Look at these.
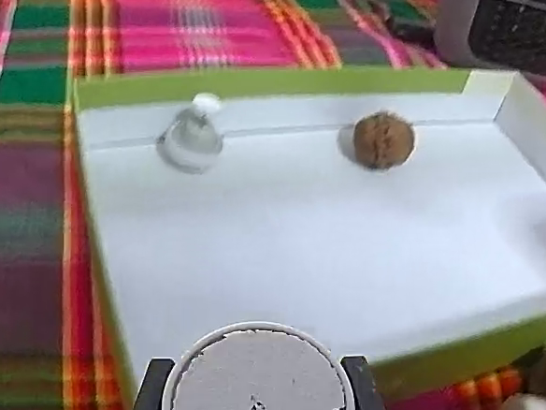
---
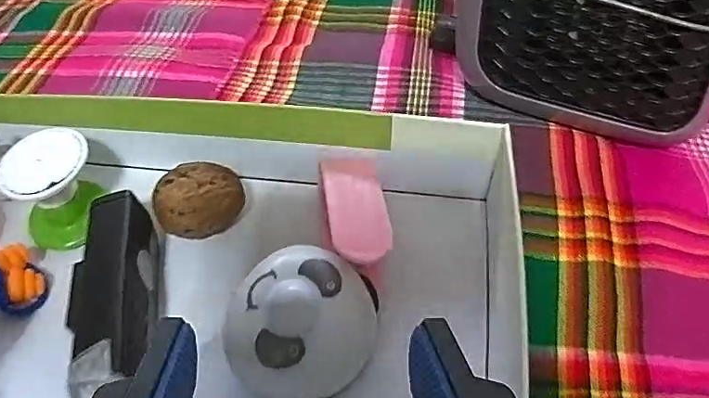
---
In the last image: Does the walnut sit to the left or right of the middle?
left
